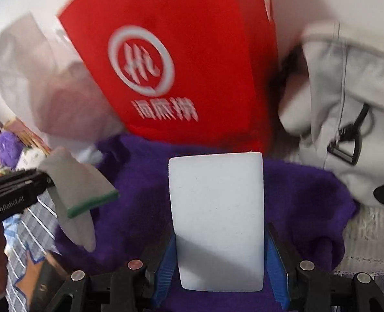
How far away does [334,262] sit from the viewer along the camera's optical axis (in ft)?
0.406

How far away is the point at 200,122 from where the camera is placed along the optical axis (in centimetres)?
22.3

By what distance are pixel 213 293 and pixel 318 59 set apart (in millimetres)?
235

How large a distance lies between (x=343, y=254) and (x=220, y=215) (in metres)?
0.135

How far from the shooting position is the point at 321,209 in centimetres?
15.0

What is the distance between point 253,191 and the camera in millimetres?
96

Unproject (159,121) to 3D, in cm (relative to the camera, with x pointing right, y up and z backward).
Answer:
(-4.3, 4.5, -25.7)

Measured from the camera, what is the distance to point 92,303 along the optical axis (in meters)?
0.057

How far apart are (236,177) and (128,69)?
18.0 cm

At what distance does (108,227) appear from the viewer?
25.2 centimetres

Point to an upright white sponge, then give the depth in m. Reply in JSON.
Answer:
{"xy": [217, 218], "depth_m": 0.098}

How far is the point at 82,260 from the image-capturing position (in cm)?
21.6

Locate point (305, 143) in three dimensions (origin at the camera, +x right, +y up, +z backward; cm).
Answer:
(13.4, 1.7, -20.9)

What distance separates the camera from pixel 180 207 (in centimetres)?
10.5

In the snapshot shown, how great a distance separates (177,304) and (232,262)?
12.5 cm

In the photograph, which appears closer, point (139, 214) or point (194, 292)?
point (194, 292)

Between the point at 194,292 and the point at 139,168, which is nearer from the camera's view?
the point at 194,292

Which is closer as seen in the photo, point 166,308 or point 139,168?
point 166,308
